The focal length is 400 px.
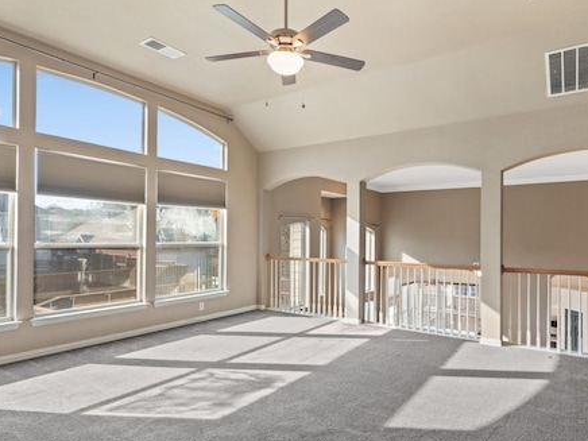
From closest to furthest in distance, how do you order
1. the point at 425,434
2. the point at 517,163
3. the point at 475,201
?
the point at 425,434
the point at 517,163
the point at 475,201

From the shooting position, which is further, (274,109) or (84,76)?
(274,109)

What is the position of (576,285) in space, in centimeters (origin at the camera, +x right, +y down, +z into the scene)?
(595, 136, 781)

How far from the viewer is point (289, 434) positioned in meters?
2.66

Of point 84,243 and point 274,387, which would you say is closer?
point 274,387

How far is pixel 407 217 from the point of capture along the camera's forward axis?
10629 mm

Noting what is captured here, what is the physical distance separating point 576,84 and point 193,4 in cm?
396

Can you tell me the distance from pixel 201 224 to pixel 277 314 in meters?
1.90

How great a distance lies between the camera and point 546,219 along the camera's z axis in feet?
27.0

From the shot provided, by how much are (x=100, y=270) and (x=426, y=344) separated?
415 centimetres

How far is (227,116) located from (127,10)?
275 centimetres

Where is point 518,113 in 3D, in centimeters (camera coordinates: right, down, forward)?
(273, -129, 468)

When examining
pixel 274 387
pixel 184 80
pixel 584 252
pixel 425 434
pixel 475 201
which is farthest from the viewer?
pixel 475 201

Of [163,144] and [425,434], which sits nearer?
[425,434]

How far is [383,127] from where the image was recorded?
5.72 meters

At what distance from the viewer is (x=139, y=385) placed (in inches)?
145

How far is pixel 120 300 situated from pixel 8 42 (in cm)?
305

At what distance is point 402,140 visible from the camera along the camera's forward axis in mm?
5658

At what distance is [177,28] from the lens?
4.30 meters

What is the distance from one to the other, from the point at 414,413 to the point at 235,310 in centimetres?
433

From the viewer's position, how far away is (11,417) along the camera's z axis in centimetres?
312

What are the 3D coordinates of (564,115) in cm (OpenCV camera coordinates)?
(312, -121, 438)

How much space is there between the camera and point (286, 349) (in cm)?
469
